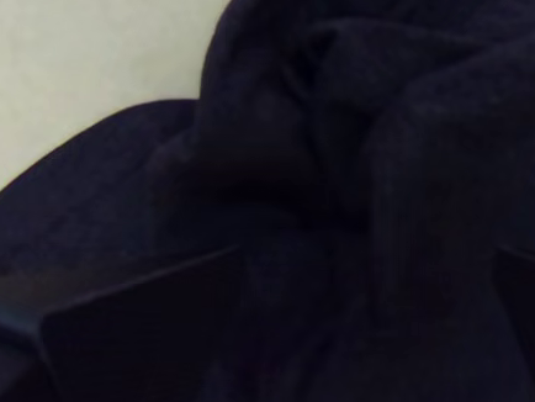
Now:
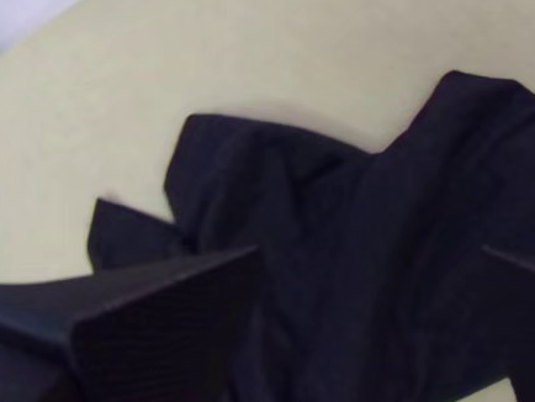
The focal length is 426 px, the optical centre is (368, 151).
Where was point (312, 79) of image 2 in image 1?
out of view
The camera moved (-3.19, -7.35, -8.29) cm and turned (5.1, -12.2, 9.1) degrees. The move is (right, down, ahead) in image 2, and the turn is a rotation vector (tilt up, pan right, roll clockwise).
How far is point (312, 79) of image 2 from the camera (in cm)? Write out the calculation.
Same point in image 1: out of view, so can't triangulate
Depth by eye ≈ 31.5 cm
